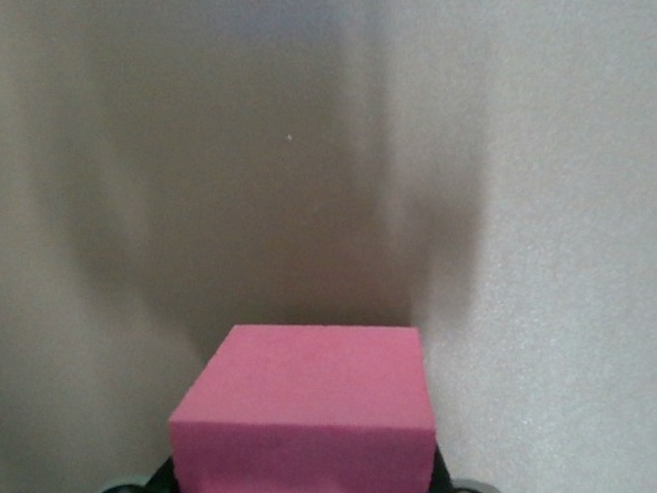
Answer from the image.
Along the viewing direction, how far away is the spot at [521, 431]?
7.0 inches.
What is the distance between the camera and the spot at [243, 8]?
6.2 inches.
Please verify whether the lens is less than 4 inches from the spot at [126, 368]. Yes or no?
No.
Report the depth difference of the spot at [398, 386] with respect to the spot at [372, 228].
-1.4 inches.
